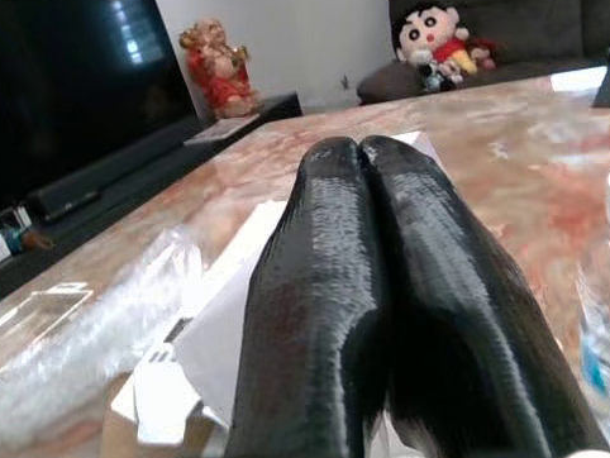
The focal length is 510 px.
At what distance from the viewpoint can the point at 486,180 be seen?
1.775 feet

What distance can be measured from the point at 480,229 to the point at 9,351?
529 millimetres

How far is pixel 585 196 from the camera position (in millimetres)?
455

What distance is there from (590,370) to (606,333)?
2.5 cm

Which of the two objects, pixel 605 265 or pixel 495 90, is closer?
pixel 605 265

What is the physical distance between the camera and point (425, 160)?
85mm

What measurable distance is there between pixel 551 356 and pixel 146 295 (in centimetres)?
33.1

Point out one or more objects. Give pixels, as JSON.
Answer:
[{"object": "red-and-gold figurine", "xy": [217, 66]}, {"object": "dark television screen", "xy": [28, 76]}]

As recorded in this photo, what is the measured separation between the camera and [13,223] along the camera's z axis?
4.758ft

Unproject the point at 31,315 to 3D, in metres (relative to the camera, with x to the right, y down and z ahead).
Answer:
(-0.290, 0.091, 0.544)

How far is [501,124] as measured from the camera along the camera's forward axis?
68.0 centimetres

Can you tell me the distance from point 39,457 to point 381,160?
36.5 cm

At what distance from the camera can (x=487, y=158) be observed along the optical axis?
592mm

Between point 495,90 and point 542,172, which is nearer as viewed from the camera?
point 542,172

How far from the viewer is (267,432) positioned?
2.42 inches

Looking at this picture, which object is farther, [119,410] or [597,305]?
[119,410]

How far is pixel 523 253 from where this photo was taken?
0.40 m

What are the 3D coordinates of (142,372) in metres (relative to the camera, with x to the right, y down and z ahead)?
(-0.096, 0.084, 0.304)
